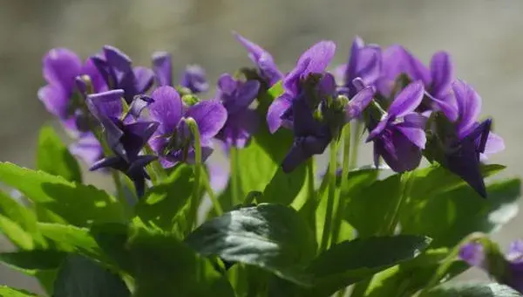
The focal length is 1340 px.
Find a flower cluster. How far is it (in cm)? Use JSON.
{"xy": [300, 107], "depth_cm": 26.0}
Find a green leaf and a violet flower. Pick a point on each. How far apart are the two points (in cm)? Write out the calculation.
Green leaf: pixel (259, 239), depth ~ 25.2 cm
Violet flower: pixel (466, 135), depth ~ 26.8 cm
Difference across the image ~ 4.6 cm
Depth difference = 26.8 - 25.2 = 1.6 cm
Total distance = sqrt(difference across the image**2 + depth difference**2) = sqrt(4.6**2 + 1.6**2) = 4.9 cm
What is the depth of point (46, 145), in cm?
31.3
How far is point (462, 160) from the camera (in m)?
0.264
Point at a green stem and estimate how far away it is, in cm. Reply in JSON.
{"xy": [343, 185], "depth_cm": 27.2}
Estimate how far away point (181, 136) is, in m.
0.266
